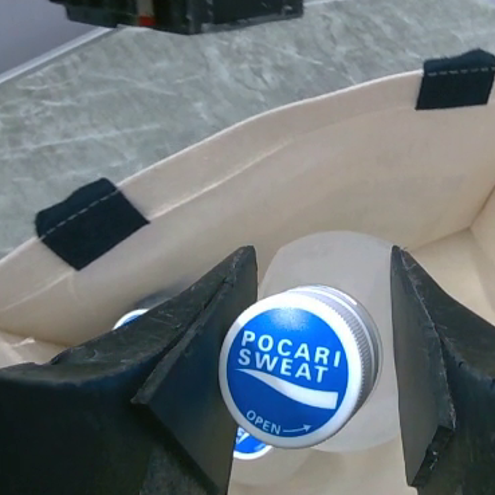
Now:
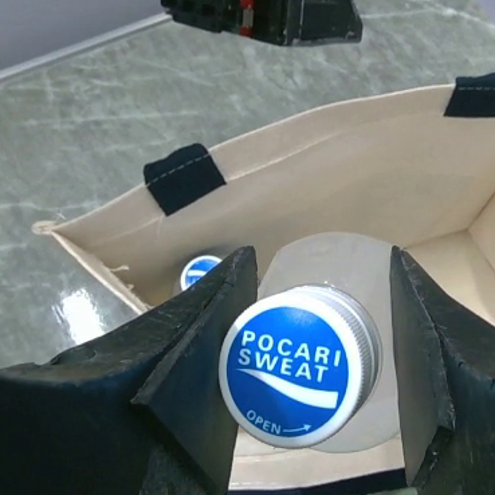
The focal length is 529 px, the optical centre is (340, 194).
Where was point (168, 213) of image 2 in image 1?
[79, 267]
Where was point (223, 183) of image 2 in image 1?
[145, 222]
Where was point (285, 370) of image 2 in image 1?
moved
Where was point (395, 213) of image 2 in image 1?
[380, 223]
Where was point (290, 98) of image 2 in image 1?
[261, 99]
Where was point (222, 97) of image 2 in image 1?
[185, 105]
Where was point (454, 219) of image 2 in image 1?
[451, 220]
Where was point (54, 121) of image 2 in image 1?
[4, 151]
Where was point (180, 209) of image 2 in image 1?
[94, 260]
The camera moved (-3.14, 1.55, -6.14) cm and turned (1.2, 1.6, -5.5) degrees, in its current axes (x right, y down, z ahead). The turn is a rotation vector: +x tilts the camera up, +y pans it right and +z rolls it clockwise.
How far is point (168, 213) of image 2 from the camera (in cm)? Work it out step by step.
In image 1: (79, 267)
Lens distortion: small
Without the rotation = (79, 267) rotated by (-1.2, -1.6, 5.5) degrees = (53, 253)
Disparity in x = 53 − 168 = -115 px
Pixels from centre = 53 − 340 = -287 px
Depth = (focal length × move right − pixels from centre × move ahead) / disparity = (529 × (-3.14) − (-287) × (-6.14)) / (-115) = (-1661.06 − 1762.18) / (-115) = -3423.24 / (-115) = 29.8 cm
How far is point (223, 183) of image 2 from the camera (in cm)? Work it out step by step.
In image 1: (145, 222)
Lens distortion: small
Without the rotation = (145, 222) rotated by (-1.2, -1.6, 5.5) degrees = (126, 214)
Disparity in x = 126 − 223 = -97 px
Pixels from centre = 126 − 340 = -214 px
Depth = (focal length × move right − pixels from centre × move ahead) / disparity = (529 × (-3.14) − (-214) × (-6.14)) / (-97) = (-1661.06 − 1313.96) / (-97) = -2975.02 / (-97) = 30.7 cm
